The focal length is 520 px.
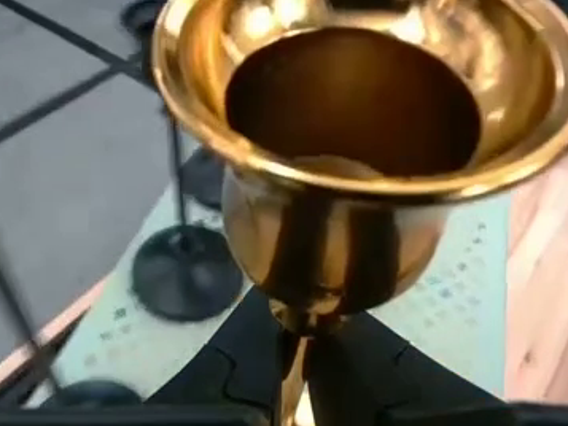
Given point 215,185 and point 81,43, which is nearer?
point 215,185

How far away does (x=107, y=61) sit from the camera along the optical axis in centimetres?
228.3

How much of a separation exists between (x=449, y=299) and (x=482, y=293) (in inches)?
0.90

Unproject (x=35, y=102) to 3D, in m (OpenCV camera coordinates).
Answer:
(-1.026, -0.456, 2.053)

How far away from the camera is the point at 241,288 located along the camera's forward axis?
1.013 ft

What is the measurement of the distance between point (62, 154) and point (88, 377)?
1773 mm

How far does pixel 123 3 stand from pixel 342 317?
2.944 m

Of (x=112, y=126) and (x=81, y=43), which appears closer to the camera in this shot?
(x=112, y=126)

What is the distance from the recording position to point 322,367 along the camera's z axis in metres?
0.083

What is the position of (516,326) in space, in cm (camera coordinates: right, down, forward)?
(21.4, 10.6, 49.0)

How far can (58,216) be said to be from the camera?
1651 mm

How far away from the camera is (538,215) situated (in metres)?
0.591

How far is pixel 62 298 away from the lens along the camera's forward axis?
144.5cm

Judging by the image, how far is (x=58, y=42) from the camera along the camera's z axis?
237.3cm

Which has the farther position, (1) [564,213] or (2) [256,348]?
(1) [564,213]

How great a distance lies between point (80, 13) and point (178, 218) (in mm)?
2652

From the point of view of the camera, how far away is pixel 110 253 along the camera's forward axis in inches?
61.70

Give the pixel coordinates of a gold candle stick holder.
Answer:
[373,102]
